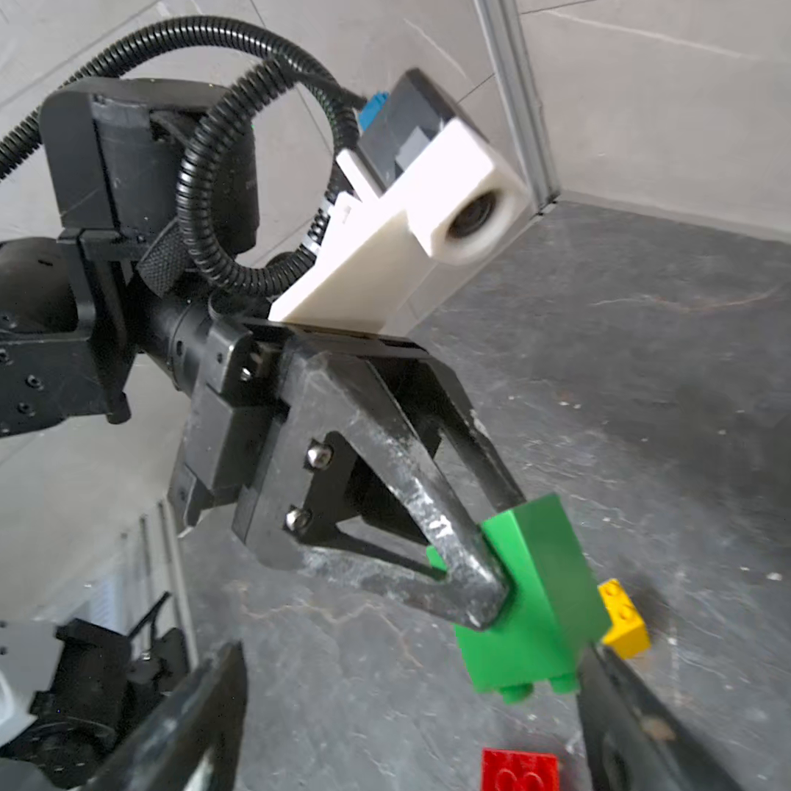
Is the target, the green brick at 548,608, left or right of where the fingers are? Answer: right
